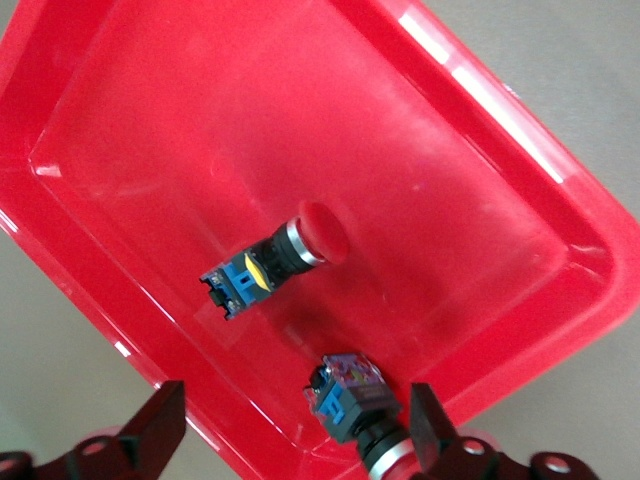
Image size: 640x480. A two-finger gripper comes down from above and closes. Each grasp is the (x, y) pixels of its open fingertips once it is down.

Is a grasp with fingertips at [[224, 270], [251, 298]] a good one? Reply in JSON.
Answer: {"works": false, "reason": "too_narrow"}

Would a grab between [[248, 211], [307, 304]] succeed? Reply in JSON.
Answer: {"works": true}

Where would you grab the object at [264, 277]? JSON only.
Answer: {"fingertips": [[252, 221], [303, 291]]}

